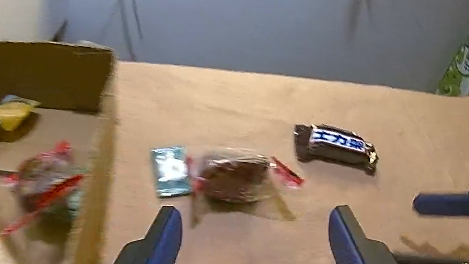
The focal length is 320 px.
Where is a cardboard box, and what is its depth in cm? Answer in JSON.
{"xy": [69, 78], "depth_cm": 22.7}
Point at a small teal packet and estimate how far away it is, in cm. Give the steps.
Position in the image: (170, 168)
Edge pixels: (154, 173), (188, 169)
Size in pixels = √((188 − 154)² + (173 − 169)²) = 34 px
Physical size ≈ 2.5 cm
Distance from the camera = focal length × physical size ÷ size in pixels = 320 × 2.5 ÷ 34 = 23.5 cm
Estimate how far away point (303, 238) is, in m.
0.214
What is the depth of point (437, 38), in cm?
86.2
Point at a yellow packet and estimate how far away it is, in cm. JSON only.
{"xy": [15, 109], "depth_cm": 19.8}
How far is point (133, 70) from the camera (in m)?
0.309
